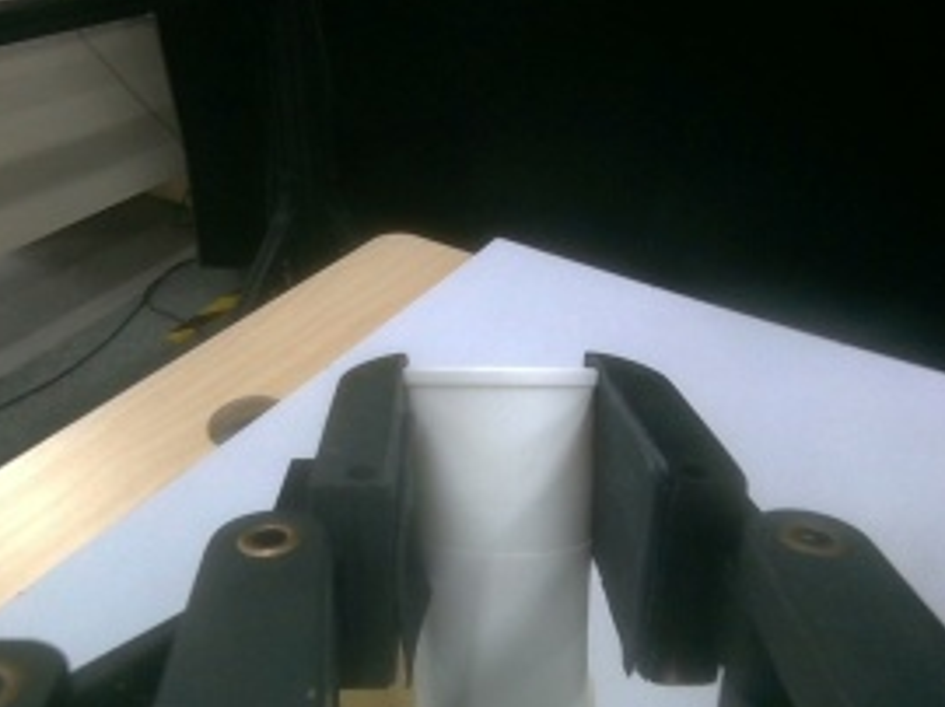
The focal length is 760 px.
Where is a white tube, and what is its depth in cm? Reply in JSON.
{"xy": [502, 439], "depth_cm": 9.3}
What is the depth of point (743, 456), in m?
0.39
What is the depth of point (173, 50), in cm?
139.3
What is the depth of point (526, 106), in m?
0.99
